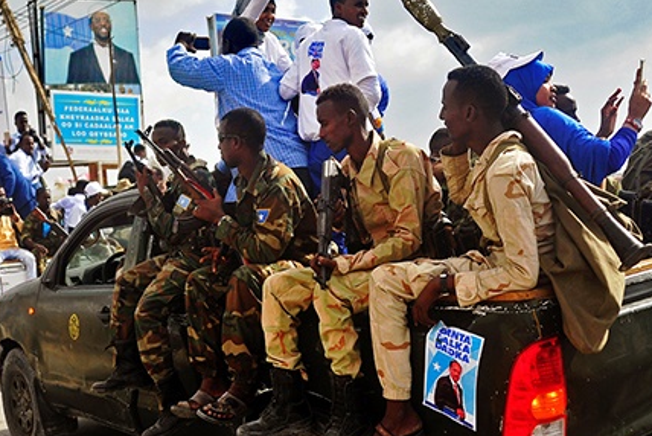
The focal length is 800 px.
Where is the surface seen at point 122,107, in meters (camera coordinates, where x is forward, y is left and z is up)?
(31.30, 7.98, 4.33)

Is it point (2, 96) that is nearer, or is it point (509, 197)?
point (509, 197)

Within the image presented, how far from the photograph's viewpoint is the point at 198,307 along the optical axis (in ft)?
11.9

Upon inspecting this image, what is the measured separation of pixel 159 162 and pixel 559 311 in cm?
267

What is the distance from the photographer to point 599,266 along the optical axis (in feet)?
8.23

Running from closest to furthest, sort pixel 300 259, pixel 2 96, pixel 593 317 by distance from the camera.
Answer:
1. pixel 593 317
2. pixel 300 259
3. pixel 2 96

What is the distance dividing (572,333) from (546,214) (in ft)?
1.39

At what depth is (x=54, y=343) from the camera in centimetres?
490

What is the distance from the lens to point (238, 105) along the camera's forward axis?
15.6 feet

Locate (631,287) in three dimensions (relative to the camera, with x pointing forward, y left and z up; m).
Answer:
(2.75, -1.04, -0.24)

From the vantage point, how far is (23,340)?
5255 millimetres

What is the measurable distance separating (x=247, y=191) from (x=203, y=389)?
3.03 ft

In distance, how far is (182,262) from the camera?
3972mm

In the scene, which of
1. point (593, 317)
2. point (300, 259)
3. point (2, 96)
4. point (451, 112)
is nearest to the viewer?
point (593, 317)

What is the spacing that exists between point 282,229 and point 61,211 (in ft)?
25.8

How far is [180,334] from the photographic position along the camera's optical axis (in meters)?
3.82

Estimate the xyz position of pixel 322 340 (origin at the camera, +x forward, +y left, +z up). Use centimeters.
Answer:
(294, 1, -45)

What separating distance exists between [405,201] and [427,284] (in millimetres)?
557

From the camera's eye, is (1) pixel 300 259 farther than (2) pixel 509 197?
Yes

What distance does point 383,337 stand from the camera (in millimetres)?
2690

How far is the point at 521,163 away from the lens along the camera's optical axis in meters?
2.65

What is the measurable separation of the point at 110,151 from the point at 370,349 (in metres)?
29.8

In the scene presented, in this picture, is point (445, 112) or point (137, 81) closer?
point (445, 112)
